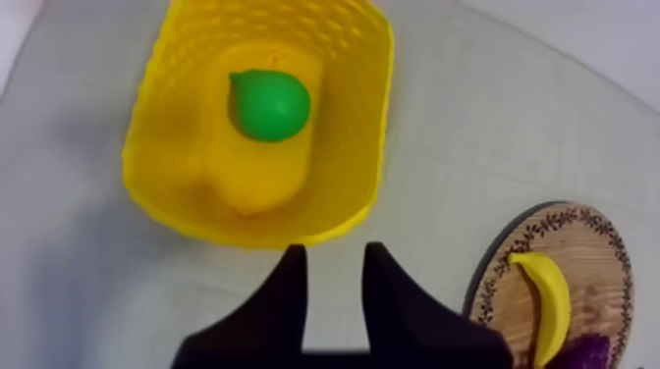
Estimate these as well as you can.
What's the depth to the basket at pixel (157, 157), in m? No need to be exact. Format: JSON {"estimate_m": 0.29}
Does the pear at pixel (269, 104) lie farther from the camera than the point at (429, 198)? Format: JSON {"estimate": false}
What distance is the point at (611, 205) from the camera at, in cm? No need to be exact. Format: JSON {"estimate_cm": 45}
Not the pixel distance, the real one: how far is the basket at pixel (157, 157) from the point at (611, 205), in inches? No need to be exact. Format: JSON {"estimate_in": 23}
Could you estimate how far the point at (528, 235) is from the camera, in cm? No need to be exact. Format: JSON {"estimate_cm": 41}
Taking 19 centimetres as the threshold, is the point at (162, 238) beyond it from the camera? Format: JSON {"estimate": true}
